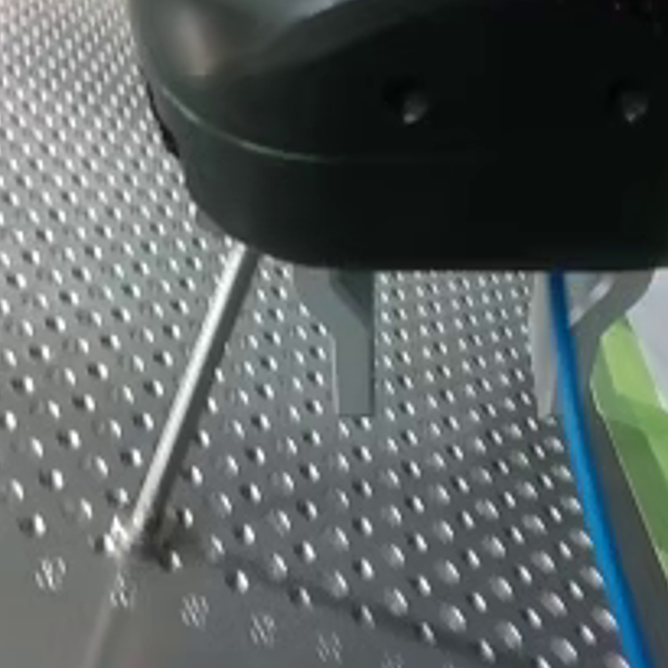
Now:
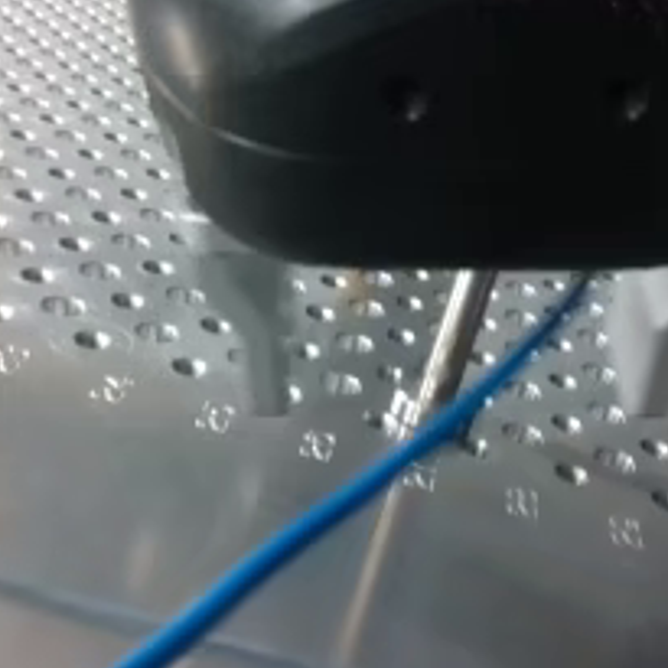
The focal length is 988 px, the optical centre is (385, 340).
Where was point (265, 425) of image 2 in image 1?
[10, 558]
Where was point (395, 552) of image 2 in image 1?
[96, 659]
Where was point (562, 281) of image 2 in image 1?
[273, 387]
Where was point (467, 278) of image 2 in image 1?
[167, 453]
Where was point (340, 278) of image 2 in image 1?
[89, 399]
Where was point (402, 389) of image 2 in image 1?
[120, 514]
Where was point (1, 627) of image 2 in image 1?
out of view
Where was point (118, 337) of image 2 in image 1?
out of view
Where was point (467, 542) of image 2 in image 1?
[149, 647]
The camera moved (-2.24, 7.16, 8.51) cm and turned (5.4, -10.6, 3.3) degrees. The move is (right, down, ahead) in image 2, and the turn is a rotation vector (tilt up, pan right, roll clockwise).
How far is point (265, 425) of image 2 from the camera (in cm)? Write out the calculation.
Match in image 1: (10, 558)
Lens distortion: small
Corrected for the turn = (10, 558) rotated by (-5.4, 10.6, -3.3) degrees = (216, 660)
Parallax in y = 660 - 425 = 235 px
Pixels from centre = 660 - 340 = 320 px
Depth = (focal length × move down - pixels from centre × move ahead) / parallax = (988 × 7.16 - 320 × 8.51) / 235 = (7074.08 - 2723.2) / 235 = 4350.88 / 235 = 18.5 cm
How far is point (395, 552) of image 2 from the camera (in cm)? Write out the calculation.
Match in image 1: (96, 659)
Lens distortion: small
Corrected for the turn = (96, 659) rotated by (-5.4, 10.6, -3.3) degrees = (301, 763)
Parallax in y = 763 - 552 = 211 px
Pixels from centre = 763 - 340 = 423 px
Depth = (focal length × move down - pixels from centre × move ahead) / parallax = (988 × 7.16 - 423 × 8.51) / 211 = (7074.08 - 3599.73) / 211 = 3474.35 / 211 = 16.5 cm
